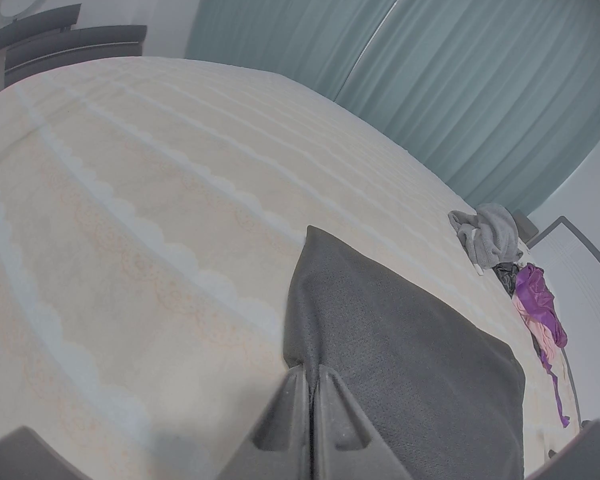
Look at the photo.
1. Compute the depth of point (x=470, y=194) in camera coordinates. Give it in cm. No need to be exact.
125 centimeters or so.
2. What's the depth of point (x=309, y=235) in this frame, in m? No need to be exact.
Somewhere near 0.17 meters.
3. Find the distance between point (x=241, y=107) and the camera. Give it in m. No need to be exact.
About 0.34 meters from the camera.
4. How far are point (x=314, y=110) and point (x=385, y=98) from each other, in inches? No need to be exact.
~39 inches
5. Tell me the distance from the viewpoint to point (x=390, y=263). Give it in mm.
Roughly 198 millimeters from the viewpoint.
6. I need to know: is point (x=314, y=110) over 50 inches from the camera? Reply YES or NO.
NO
